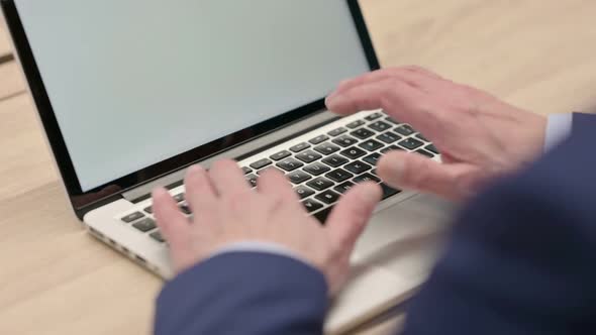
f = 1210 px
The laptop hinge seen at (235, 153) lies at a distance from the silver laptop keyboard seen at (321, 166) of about 74 mm.
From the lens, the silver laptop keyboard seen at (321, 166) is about 903 mm away.
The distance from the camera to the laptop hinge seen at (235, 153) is 935 mm.
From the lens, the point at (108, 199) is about 885 mm away.
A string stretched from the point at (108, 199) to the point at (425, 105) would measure 241 mm.
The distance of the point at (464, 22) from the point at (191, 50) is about 344 mm.
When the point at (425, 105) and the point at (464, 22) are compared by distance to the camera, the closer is the point at (425, 105).
